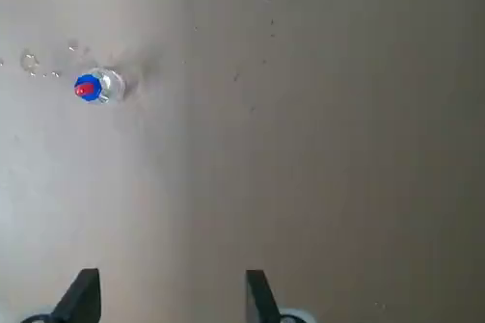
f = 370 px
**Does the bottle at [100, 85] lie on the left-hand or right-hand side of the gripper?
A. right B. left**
B

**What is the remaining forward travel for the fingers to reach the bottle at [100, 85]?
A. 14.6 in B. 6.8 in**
A

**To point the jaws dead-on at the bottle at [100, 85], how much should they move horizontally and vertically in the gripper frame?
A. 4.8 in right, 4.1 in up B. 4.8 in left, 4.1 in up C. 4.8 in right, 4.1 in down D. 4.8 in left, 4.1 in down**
B

